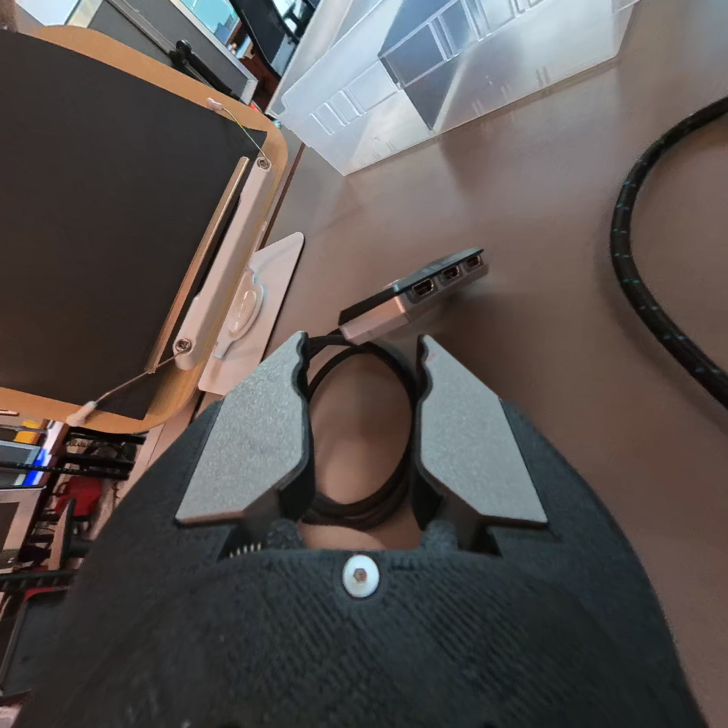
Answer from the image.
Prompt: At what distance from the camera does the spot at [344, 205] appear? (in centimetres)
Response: 35.1

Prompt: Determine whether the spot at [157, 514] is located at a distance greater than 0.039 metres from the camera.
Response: yes

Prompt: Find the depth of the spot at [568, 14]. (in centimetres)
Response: 17.5

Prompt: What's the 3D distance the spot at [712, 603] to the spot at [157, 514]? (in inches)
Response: 6.3

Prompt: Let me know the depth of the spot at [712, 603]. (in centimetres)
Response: 9.4

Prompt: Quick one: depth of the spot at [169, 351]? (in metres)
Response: 0.246

